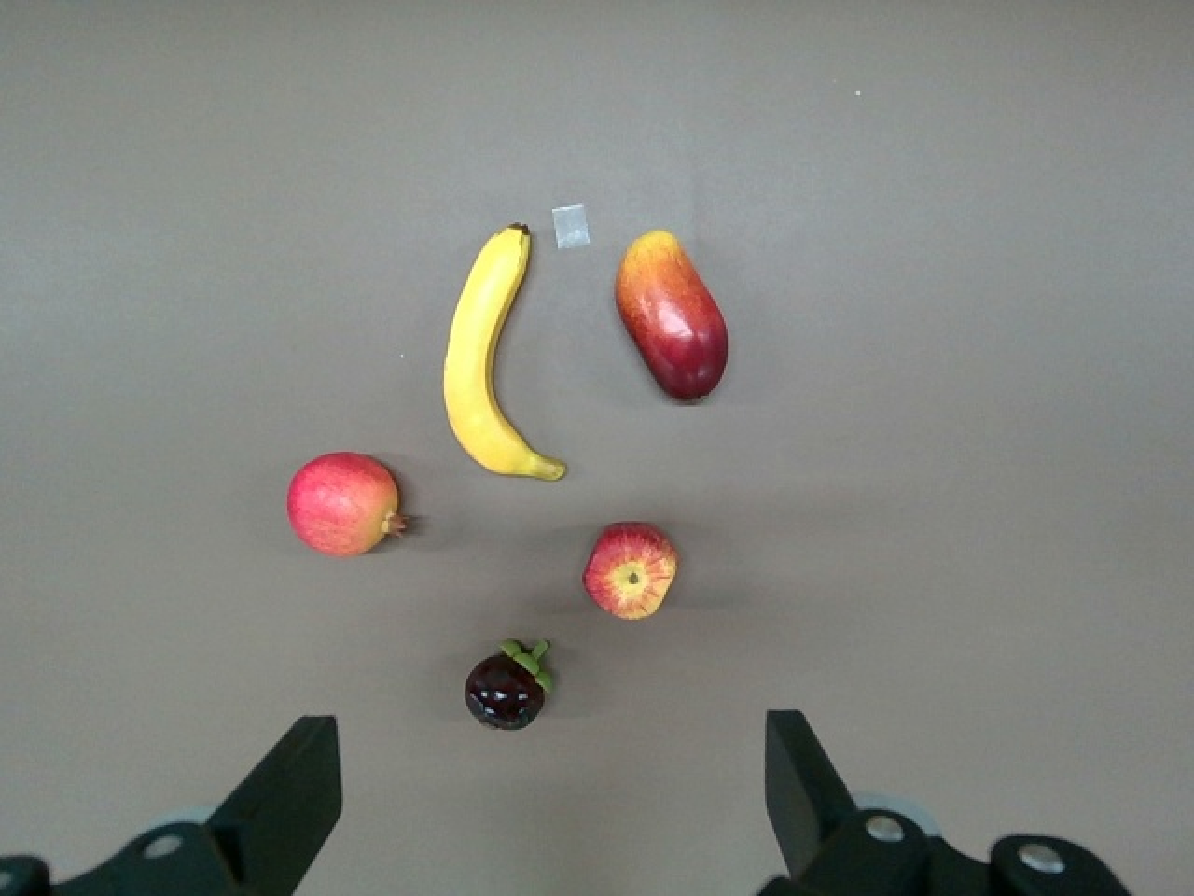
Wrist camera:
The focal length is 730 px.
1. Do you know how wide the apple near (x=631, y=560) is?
6 cm
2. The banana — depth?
54 cm
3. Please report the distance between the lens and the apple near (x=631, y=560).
51 cm
